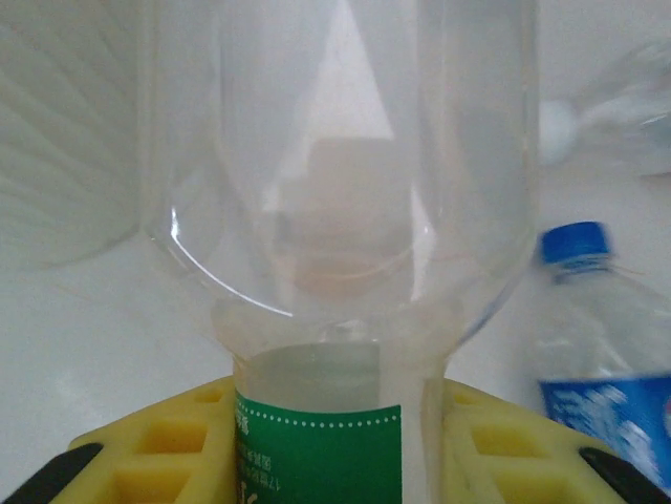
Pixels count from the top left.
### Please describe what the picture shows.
A gripper with yellow fingers is positioned around a clear plastic container bearing a green label, with other clear plastic bottles lying on a pale surface to the right.

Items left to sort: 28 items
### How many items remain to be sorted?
28 items

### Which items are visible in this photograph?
Yellow gripper fingers, a clear container with a green label, a bottle with a blue cap and blue label, another clear bottle, and a translucent ribbed object are visible.

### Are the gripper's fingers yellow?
Yes, they are yellow.

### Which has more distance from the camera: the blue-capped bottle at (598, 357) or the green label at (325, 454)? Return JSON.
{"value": "blue-capped bottle"}

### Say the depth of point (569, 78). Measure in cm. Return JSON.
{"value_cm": 25}

